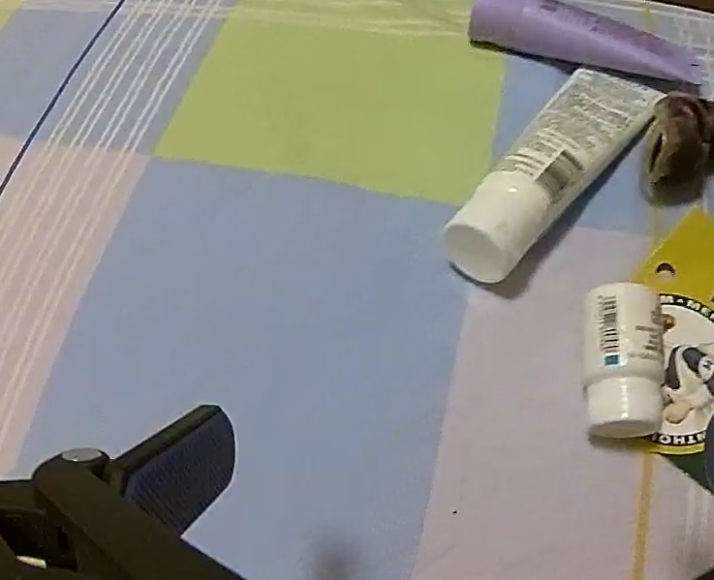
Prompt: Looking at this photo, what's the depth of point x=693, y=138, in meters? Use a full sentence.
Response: Relative to the camera, point x=693, y=138 sits at a depth of 0.251 m.

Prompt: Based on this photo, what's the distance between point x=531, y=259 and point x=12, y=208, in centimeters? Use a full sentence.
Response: distance from point x=531, y=259 to point x=12, y=208 is roughly 22.8 cm

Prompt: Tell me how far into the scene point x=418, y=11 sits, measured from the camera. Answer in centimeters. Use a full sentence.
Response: Point x=418, y=11 is at a depth of 34.1 cm.

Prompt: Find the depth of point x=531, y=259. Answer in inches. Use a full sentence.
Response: The camera is separated from point x=531, y=259 by 10.5 in.

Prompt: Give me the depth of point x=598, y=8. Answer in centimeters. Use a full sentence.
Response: From where the picture was taken, point x=598, y=8 is about 33.7 cm away.

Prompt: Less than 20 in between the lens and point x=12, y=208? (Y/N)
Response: Y.

